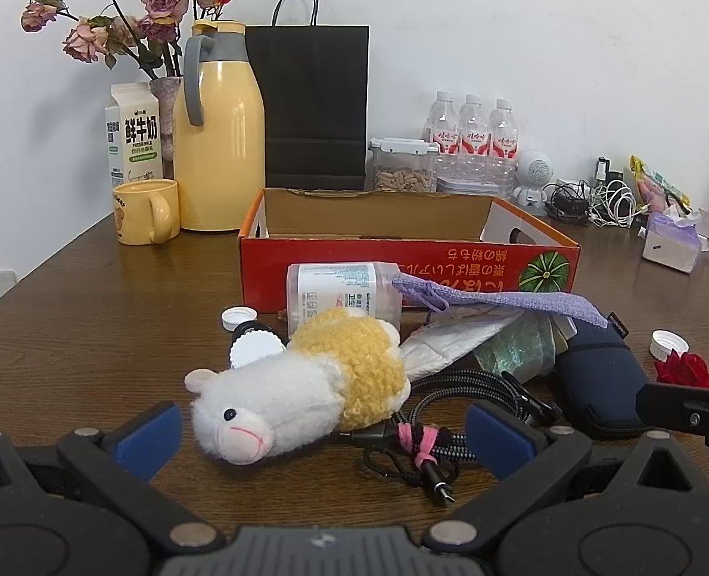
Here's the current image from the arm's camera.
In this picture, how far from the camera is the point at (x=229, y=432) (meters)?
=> 0.200
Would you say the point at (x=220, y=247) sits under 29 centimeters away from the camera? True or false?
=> False.
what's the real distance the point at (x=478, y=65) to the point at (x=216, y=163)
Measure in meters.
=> 0.576
